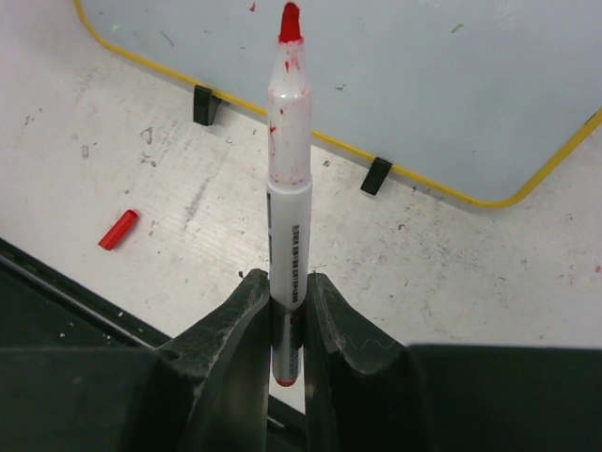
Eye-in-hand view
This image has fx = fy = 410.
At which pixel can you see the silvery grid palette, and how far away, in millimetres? No silvery grid palette in view, so I can't say.
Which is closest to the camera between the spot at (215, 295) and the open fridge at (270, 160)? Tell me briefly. I can't spot any open fridge.
Can you tell me which is farther away, the spot at (261, 107) or the spot at (519, 82)? Tell me briefly. I'd go with the spot at (261, 107).
Distance of the spot at (374, 134) relative to the spot at (398, 189)? Roughly is fine. Tell me briefly. Roughly 61 mm in a straight line.
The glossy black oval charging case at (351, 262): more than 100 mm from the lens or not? I can't spot any glossy black oval charging case.
